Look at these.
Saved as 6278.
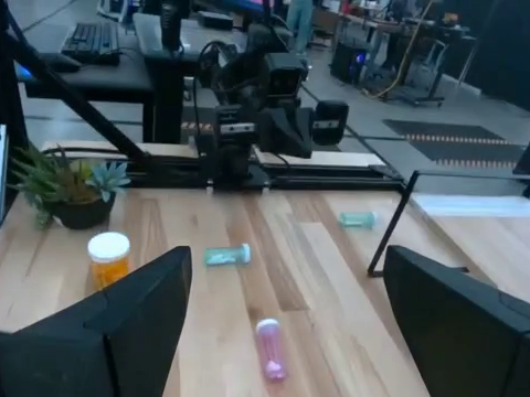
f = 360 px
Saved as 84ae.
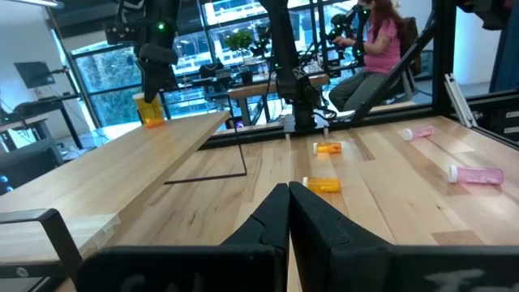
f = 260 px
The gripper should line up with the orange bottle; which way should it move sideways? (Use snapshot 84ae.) left
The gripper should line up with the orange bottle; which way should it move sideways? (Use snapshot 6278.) left
